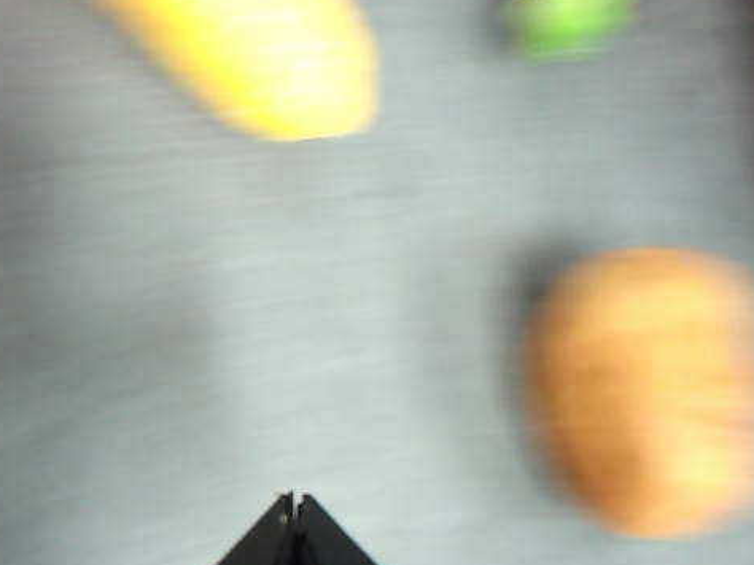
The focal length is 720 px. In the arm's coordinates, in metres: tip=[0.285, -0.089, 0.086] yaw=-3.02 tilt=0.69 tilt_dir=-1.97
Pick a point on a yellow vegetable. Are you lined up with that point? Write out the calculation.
Yellow vegetable: at (252, 54)
Going straight down, the gripper lands at: (194, 526)
Offset right in the image ~ 0.002 m
Offset up in the image ~ 0.122 m
Image right, in the arm's axes = (cos(yaw), sin(yaw)) = (cos(-3.02), sin(-3.02)) = (-0.993, -0.121)
Image up, in the arm's axes = (-sin(yaw), cos(yaw)) = (0.121, -0.993)
Move = offset right * image right + offset up * image up = 0.002 * (-0.993, -0.121) + 0.122 * (0.121, -0.993) = (0.013, -0.121) m
Goal = tip + move = (0.285, -0.089) + (0.013, -0.121) = (0.298, -0.210) m
Length of the move = sqrt(0.013**2 + (-0.121)**2) = 0.122 m
Lined up (within 0.02 m)? 0.122 >= 0.02, so no
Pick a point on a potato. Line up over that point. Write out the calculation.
Potato: at (657, 389)
Going straight down, the gripper lands at: (194, 526)
Offset right in the image ~ 0.125 m
Offset up in the image ~ 0.039 m
Image right, in the arm's axes = (cos(yaw), sin(yaw)) = (cos(-3.02), sin(-3.02)) = (-0.993, -0.121)
Image up, in the arm's axes = (-sin(yaw), cos(yaw)) = (0.121, -0.993)
Move = offset right * image right + offset up * image up = 0.125 * (-0.993, -0.121) + 0.039 * (0.121, -0.993) = (-0.119, -0.054) m
Goal = tip + move = (0.285, -0.089) + (-0.119, -0.054) = (0.166, -0.143) m
Length of the move = sqrt((-0.119)**2 + (-0.054)**2) = 0.131 m
Lined up before the move (within 0.02 m)? 0.131 >= 0.02, so no
